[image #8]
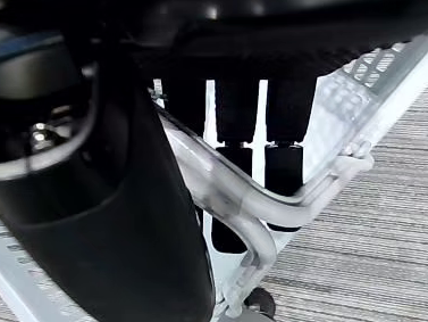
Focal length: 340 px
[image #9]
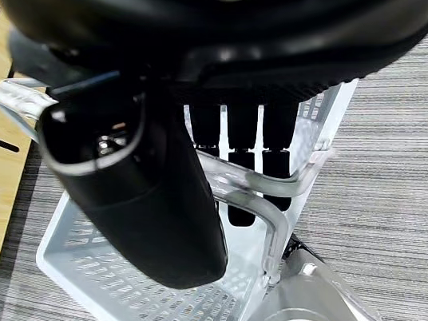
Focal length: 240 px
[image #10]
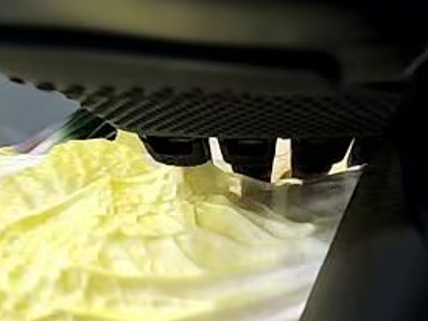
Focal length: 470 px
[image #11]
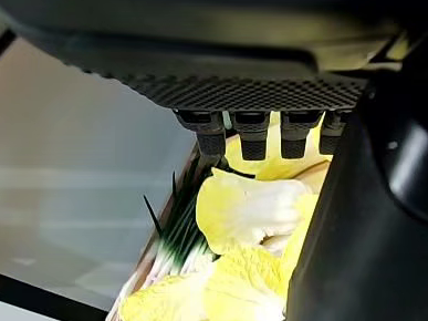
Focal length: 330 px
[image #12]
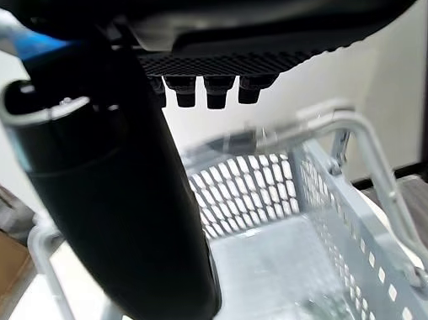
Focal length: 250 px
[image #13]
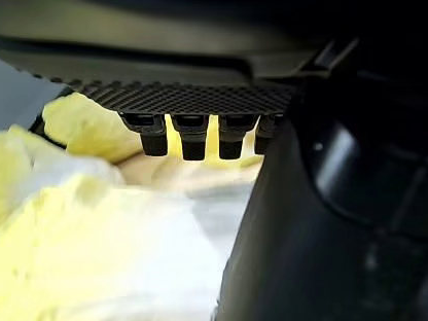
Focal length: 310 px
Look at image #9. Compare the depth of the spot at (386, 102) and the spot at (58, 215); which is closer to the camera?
spot at (58, 215)

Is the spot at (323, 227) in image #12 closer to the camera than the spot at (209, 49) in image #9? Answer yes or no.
no

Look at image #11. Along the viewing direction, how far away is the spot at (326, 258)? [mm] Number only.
65

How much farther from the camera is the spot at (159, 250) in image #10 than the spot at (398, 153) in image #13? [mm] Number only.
97

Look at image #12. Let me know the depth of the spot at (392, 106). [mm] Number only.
667

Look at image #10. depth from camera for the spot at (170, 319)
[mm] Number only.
136

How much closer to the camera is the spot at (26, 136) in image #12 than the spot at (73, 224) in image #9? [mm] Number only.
276

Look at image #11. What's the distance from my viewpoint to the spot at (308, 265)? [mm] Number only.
70

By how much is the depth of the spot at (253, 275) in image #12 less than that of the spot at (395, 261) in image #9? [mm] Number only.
67

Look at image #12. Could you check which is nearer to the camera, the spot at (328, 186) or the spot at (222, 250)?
spot at (328, 186)

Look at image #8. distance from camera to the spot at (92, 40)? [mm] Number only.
54

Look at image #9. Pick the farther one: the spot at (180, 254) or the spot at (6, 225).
spot at (6, 225)

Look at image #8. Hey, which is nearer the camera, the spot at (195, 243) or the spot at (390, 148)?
spot at (195, 243)

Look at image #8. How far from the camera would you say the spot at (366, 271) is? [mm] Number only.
532

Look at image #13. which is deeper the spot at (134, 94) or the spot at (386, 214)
spot at (134, 94)

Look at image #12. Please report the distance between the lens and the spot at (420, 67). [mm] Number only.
615

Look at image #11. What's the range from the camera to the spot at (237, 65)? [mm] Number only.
65

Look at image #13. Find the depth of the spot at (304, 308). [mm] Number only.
63

